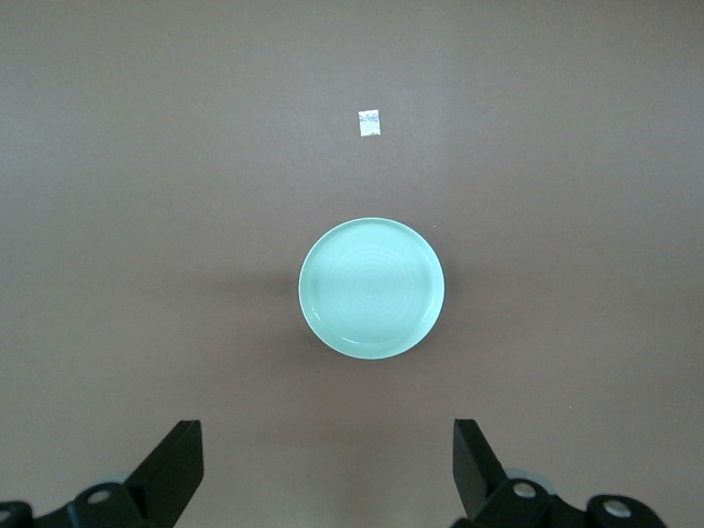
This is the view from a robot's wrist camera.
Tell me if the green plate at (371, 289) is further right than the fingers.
Yes.

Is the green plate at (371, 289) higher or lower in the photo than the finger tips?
Higher.

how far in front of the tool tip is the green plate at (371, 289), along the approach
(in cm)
39 centimeters.

